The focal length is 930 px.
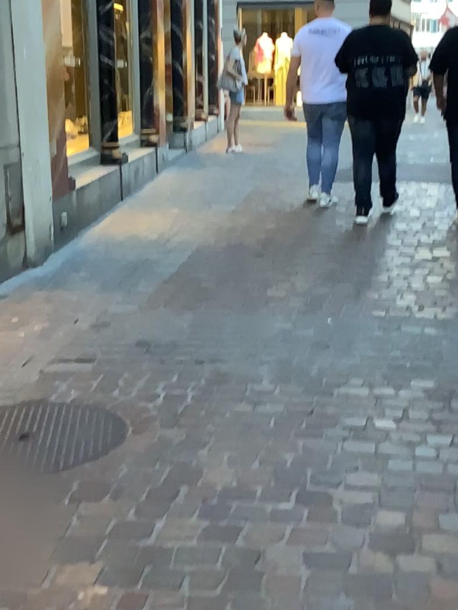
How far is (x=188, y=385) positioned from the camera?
3653 mm

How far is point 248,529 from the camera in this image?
2.52 m

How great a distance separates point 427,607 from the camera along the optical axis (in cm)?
214

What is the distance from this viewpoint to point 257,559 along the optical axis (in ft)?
7.74

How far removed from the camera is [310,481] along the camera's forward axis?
9.12 ft

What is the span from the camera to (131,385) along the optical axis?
369 cm

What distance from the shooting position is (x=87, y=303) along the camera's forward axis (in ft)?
16.0

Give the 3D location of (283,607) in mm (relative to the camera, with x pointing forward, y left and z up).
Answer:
(2151, -126, -689)

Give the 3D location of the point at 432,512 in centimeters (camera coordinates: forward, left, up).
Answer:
(258, -56, -57)

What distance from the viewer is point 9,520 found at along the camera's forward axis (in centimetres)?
264

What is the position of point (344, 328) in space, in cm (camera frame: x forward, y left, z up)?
(431, -54, -11)

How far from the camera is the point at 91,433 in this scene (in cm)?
323
